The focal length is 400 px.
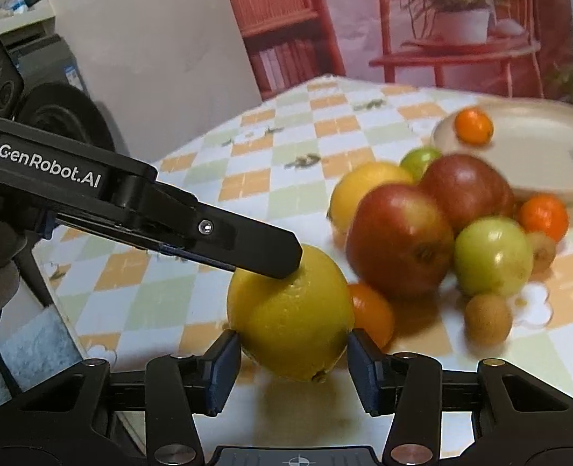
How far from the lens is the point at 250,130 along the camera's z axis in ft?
1.832

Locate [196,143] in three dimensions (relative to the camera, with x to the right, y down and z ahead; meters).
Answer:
(-0.135, -0.133, 0.580)

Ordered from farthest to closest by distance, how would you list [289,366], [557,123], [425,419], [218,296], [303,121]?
1. [303,121]
2. [557,123]
3. [218,296]
4. [289,366]
5. [425,419]

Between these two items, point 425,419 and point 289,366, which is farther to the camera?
point 289,366

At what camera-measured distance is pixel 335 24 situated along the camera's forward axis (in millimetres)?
832

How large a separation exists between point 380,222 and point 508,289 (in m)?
0.080

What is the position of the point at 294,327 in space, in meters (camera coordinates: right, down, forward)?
(0.003, 0.033, 0.137)

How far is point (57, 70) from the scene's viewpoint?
1.082 m

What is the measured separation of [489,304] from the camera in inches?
7.21

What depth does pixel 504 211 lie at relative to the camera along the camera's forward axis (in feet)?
0.727

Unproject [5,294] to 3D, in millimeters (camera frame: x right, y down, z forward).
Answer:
(-124, 26, 144)

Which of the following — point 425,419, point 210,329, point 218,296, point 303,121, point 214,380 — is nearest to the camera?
point 425,419

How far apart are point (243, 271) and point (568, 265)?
208 mm

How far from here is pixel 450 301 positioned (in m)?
0.223

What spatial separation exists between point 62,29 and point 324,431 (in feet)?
4.817

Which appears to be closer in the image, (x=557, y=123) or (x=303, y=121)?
(x=557, y=123)

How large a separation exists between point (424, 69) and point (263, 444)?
92.4cm

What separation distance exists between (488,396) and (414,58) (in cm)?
95.1

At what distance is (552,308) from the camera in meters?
0.192

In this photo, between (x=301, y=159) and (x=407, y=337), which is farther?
(x=301, y=159)

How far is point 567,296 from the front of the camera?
0.639 feet

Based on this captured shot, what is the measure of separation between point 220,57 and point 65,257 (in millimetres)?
959

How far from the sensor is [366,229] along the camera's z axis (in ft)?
0.691
